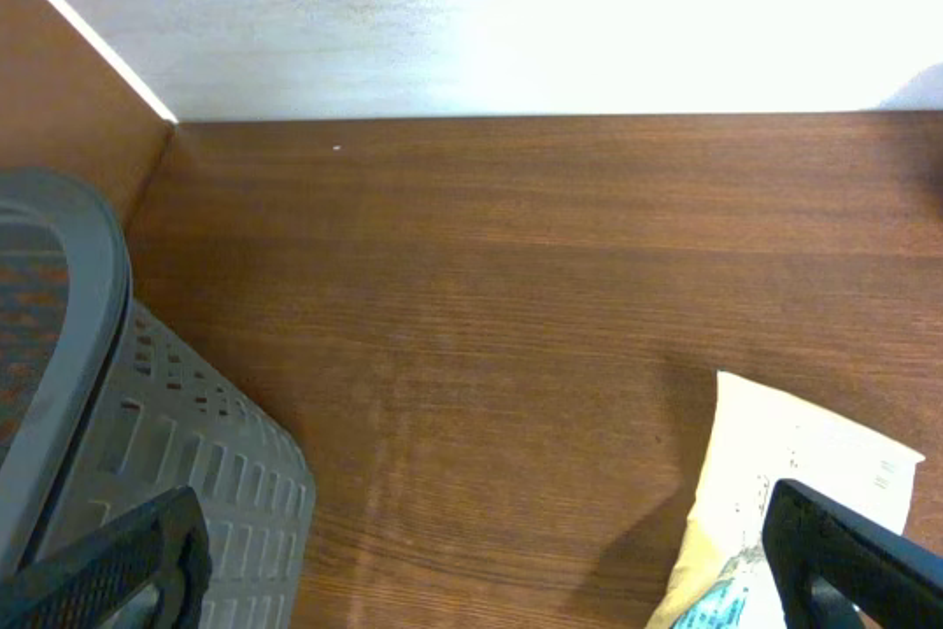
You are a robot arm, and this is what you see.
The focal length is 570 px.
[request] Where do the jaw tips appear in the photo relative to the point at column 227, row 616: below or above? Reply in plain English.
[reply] The jaw tips appear above the point at column 227, row 616 in the photo.
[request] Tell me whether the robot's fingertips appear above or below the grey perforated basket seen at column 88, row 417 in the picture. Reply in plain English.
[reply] In the picture, the robot's fingertips are below the grey perforated basket seen at column 88, row 417.
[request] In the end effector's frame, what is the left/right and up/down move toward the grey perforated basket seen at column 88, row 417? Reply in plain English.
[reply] In gripper coordinates, pointing the fingers straight at the grey perforated basket seen at column 88, row 417 calls for a shift of 12.5 centimeters to the left and 3.4 centimeters down.
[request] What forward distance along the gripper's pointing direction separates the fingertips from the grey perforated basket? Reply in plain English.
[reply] The fingertips would come level with the grey perforated basket after a forward move of 7.3 centimeters.
